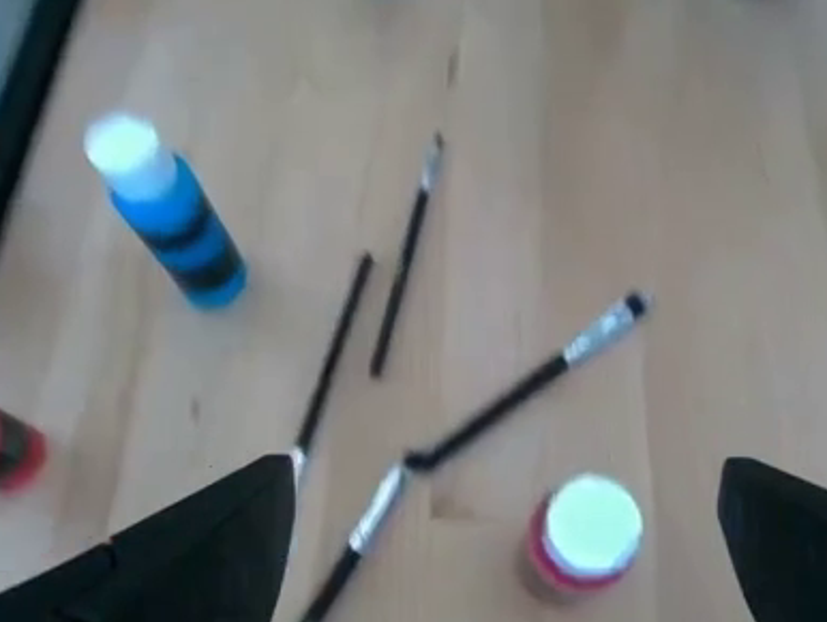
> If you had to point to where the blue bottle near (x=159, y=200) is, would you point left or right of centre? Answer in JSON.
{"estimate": "left"}
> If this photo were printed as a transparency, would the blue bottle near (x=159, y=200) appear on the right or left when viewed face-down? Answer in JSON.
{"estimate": "right"}
